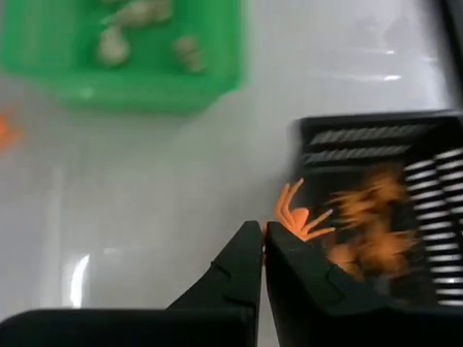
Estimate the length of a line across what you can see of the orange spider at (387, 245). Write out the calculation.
Real size ≈ 2.6 cm
Edges: (379, 270), (392, 232)
Size in the image = √((392 - 379)² + (270 - 232)²) = 40 px
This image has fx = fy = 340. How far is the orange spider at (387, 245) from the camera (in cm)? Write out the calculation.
Depth = focal length × real size / size in the image = 340 × 2.6 / 40 = 22.1 cm
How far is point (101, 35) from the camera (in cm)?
21.2
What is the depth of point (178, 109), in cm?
21.5
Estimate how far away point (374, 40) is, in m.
0.265
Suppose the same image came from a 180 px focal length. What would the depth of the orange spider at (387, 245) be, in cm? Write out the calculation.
Depth = focal length × real size / size in the image = 180 × 2.6 / 40 = 11.7 cm
